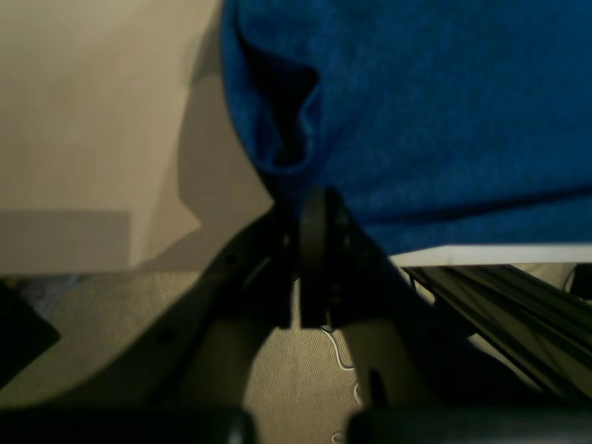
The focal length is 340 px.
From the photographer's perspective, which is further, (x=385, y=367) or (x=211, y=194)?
(x=211, y=194)

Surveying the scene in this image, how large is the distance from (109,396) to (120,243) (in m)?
0.09

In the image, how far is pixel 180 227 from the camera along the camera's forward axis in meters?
0.13

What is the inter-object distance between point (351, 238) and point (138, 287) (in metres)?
0.98

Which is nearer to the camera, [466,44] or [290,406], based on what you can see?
[466,44]

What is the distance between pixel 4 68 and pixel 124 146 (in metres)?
0.04

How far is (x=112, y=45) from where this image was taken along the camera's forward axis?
0.362 ft

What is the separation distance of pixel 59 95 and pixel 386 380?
0.13 metres

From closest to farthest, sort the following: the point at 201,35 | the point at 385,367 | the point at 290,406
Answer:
the point at 385,367 < the point at 201,35 < the point at 290,406

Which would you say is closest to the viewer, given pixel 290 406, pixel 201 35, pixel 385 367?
pixel 385 367

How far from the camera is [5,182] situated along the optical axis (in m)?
0.12

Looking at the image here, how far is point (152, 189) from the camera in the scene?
0.12m

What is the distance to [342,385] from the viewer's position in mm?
1162

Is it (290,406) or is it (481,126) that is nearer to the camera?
(481,126)

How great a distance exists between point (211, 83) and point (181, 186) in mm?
38

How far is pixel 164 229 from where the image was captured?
12.9 cm

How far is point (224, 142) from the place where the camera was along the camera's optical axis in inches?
4.88

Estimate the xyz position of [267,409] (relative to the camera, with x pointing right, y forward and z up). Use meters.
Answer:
(-0.098, 1.149, -0.648)

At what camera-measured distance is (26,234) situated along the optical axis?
0.403 ft

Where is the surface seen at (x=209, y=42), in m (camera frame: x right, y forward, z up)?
(-0.029, 0.115, 0.061)

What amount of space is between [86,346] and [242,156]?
1.09 metres

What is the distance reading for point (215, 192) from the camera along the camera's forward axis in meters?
0.13

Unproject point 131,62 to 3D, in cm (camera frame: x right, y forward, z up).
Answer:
(-5.4, 11.3, 5.3)
